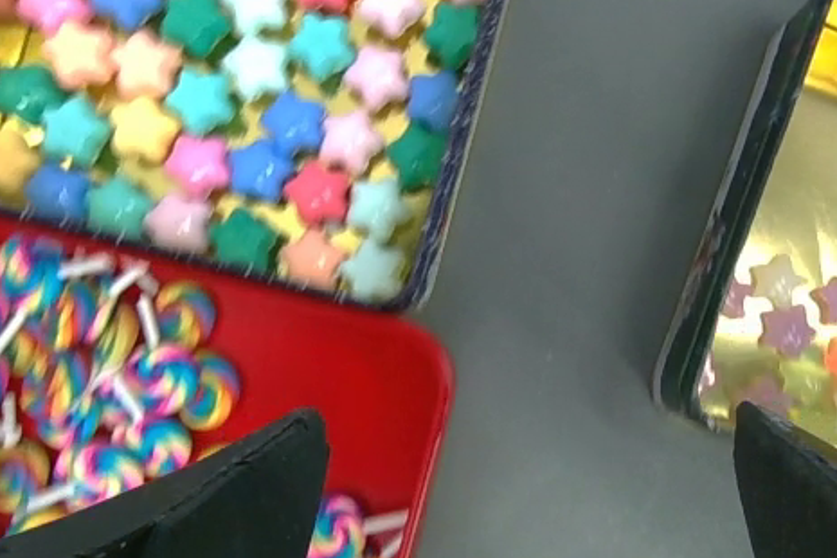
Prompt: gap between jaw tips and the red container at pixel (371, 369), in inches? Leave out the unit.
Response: 5

